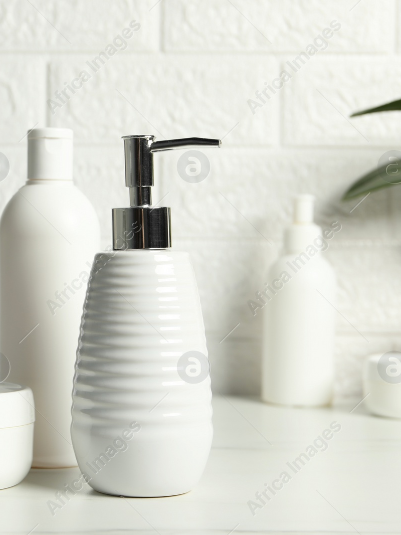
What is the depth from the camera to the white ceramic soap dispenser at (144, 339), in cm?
99.5
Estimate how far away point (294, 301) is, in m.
1.280
